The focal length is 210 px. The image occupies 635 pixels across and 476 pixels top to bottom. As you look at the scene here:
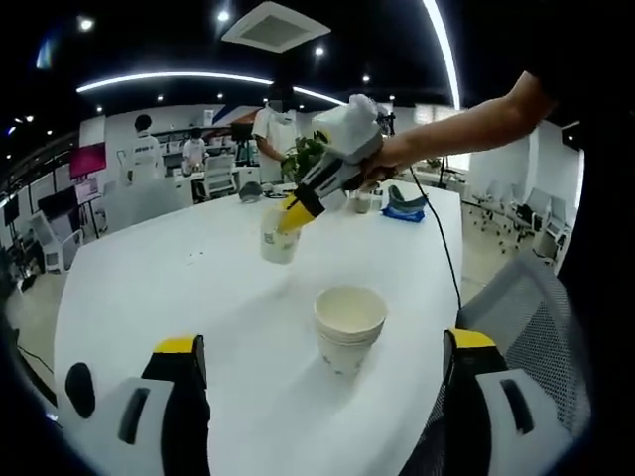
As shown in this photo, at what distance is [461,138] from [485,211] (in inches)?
180.15

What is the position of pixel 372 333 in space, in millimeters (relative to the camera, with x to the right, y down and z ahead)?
(47, 90, 177)

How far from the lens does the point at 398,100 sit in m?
4.778

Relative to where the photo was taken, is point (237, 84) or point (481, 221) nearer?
point (481, 221)

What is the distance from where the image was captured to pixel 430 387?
0.195m

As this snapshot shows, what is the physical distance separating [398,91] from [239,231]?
17.295 ft

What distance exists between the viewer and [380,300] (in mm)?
210

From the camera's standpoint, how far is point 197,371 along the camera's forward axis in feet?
0.214

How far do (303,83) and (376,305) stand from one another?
214.31 inches

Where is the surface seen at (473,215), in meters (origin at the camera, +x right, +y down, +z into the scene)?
(3.453, -0.489, 3.860)

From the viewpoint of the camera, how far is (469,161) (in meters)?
3.950

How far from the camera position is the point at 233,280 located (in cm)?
41.3

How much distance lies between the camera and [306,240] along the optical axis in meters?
0.610

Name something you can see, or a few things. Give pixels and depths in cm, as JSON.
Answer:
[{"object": "single paper cup", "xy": [279, 241], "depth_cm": 30.9}, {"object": "white bench", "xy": [149, 288], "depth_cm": 34.9}]

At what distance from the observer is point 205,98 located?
13.252 feet

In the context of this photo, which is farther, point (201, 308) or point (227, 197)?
point (227, 197)

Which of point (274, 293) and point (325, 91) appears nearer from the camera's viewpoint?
point (274, 293)

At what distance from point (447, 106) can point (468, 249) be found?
415.2 cm
